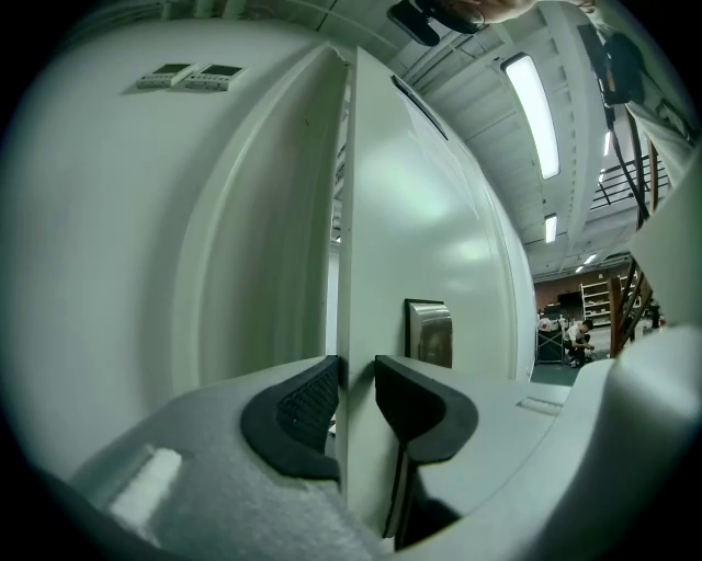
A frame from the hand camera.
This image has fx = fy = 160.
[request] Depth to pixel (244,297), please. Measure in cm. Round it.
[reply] 11
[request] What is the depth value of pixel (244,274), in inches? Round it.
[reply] 4
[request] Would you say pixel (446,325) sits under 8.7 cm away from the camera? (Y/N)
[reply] N
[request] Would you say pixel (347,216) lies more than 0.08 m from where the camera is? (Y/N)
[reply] Y
